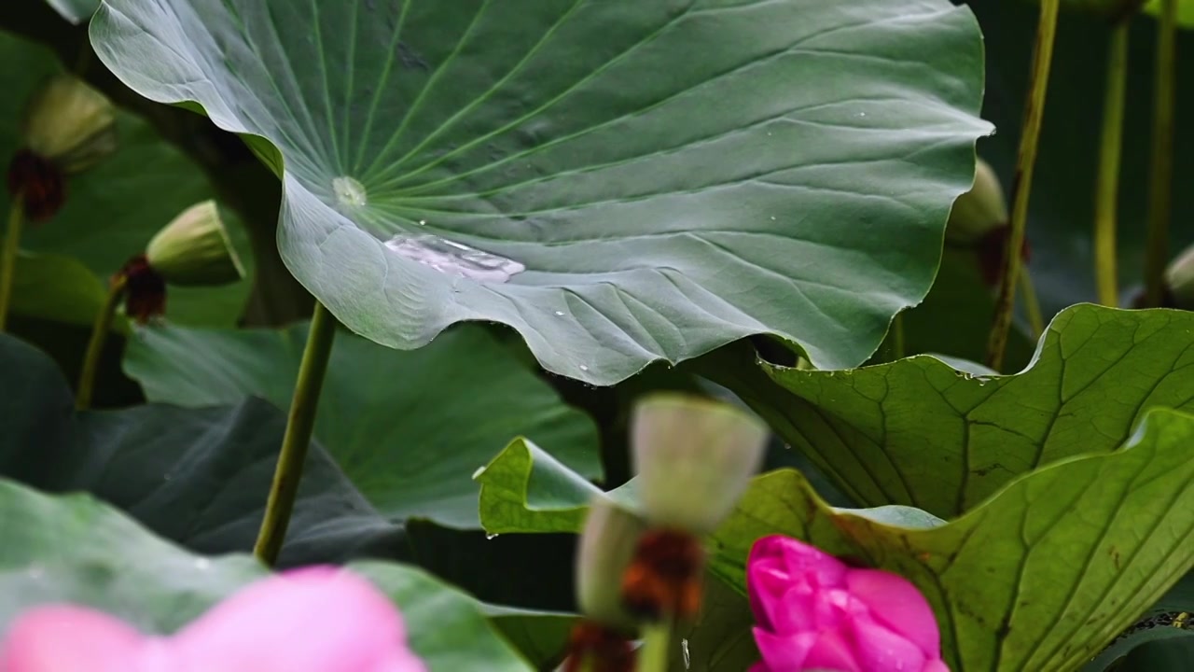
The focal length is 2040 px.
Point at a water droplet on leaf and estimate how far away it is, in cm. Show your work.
Location: (454, 258)
Opposite edges: (387, 241), (525, 269)
Size in the image = sqrt((525 - 387)**2 + (269 - 241)**2) = 141 px
True size ~ 6.7 cm
Distance from the camera = focal length * true size / size in the image = 2040 * 6.7 / 141 = 96.9 cm
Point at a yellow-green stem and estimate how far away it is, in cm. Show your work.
Location: (1109, 169)
Opposite edges: (1104, 305), (1119, 22)
Size in the image = sqrt((1119 - 1104)**2 + (305 - 22)**2) = 283 px
True size ~ 17.1 cm
Distance from the camera = focal length * true size / size in the image = 2040 * 17.1 / 283 = 123.3 cm
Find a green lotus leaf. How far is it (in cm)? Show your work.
Location: (382, 407)
Opposite edges: (128, 353), (597, 450)
Size in the image = sqrt((597 - 128)**2 + (450 - 353)**2) = 479 px
True size ~ 29.6 cm
Distance from the camera = focal length * true size / size in the image = 2040 * 29.6 / 479 = 126.1 cm
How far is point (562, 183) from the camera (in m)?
1.02
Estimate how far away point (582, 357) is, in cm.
90.9
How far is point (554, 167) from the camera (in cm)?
102.2
